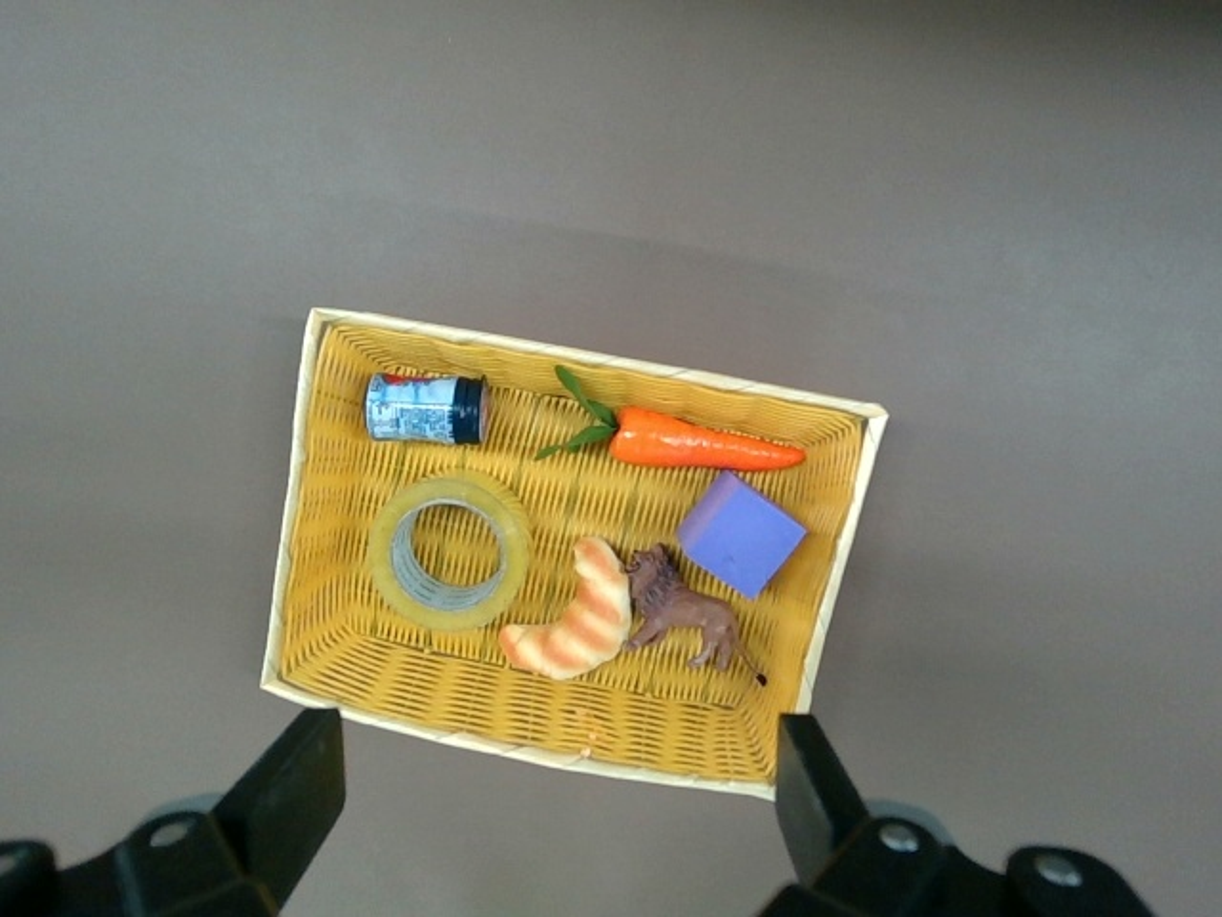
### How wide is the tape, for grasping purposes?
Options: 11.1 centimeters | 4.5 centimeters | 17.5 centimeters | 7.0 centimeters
11.1 centimeters

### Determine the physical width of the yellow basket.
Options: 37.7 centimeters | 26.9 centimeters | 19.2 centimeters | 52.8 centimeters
37.7 centimeters

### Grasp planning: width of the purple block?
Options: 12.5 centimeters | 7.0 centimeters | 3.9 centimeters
7.0 centimeters

